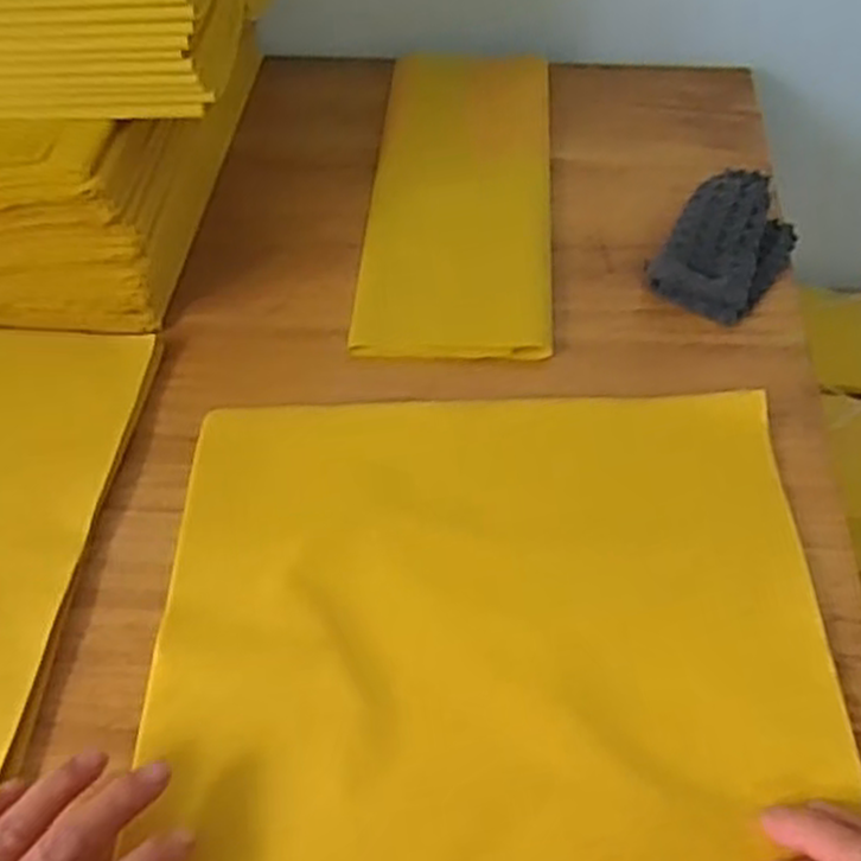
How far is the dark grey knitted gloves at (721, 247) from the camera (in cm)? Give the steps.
Edges: (770, 176), (687, 310)
True span ≈ 10.1 cm
Span in pixels = √((770 - 687)² + (310 - 176)²) = 158 px
Focal length ≈ 910 px
Distance from the camera = focal length × true span / span in pixels = 910 × 10.1 / 158 = 58.2 cm
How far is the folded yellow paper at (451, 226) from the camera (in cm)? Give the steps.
Edges: (449, 56), (449, 358)
True span ≈ 21.1 cm
Span in pixels = 358 - 56 = 302 px
Distance from the camera = focal length × true span / span in pixels = 910 × 21.1 / 302 = 63.6 cm
